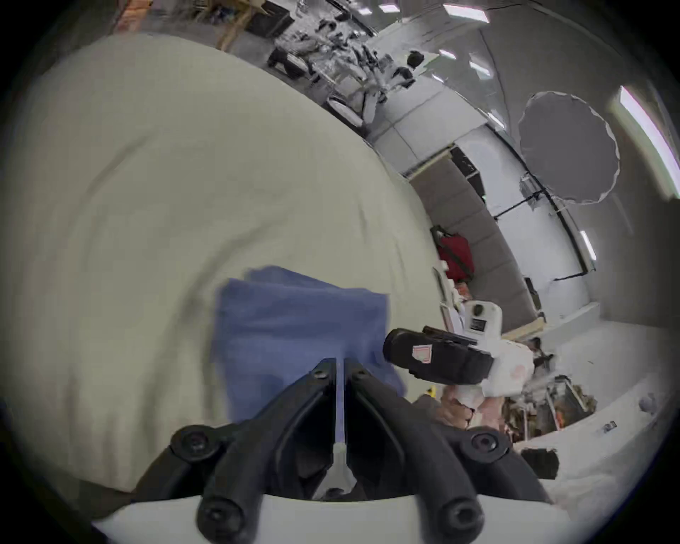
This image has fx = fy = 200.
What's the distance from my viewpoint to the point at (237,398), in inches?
Its depth is about 5.2 in.
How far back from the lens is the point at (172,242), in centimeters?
That's 14.3 cm.
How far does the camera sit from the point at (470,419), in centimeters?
15.7 cm, roughly.
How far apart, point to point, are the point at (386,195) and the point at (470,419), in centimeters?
About 69.6 cm.
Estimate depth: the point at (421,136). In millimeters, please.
Approximately 2370 mm.
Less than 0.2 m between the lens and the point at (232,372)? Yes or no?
Yes.
